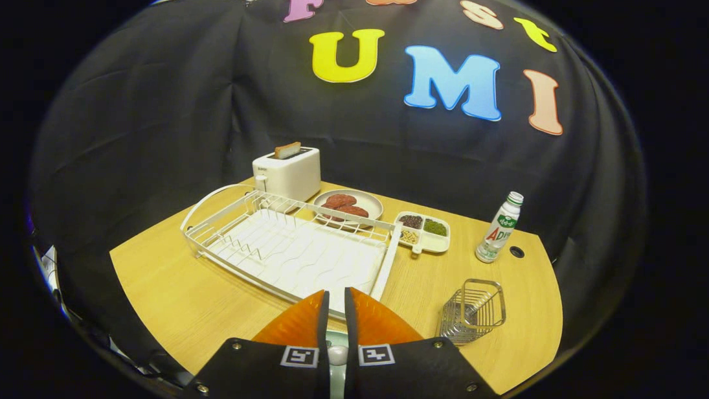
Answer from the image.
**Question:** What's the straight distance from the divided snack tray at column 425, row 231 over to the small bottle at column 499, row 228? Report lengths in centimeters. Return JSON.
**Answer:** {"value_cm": 20.0}

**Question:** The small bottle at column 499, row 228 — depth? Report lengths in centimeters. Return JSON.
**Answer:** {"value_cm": 39.3}

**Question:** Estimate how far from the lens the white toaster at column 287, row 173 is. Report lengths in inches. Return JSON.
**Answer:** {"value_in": 20.4}

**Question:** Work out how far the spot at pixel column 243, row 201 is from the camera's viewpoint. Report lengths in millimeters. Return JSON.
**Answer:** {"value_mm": 485}

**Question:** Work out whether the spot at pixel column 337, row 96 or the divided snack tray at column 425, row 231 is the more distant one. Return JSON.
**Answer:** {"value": "spot at pixel column 337, row 96"}

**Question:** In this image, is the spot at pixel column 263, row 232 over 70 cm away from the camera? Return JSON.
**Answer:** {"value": false}

